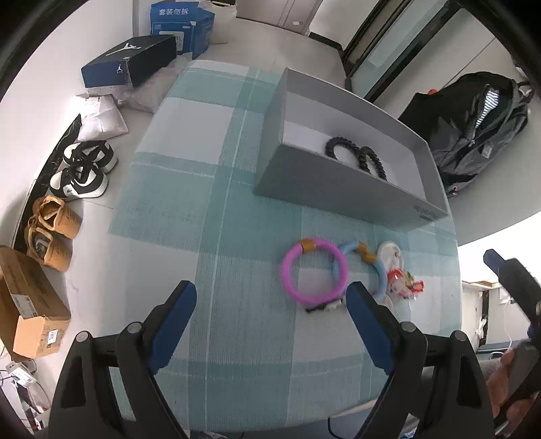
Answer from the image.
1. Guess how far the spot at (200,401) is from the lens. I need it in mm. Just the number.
102
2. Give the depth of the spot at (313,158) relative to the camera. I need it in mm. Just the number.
113
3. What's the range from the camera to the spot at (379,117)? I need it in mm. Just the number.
168
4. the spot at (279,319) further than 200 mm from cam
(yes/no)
no
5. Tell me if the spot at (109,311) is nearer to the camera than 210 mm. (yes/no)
yes
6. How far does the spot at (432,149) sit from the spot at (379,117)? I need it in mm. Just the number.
307
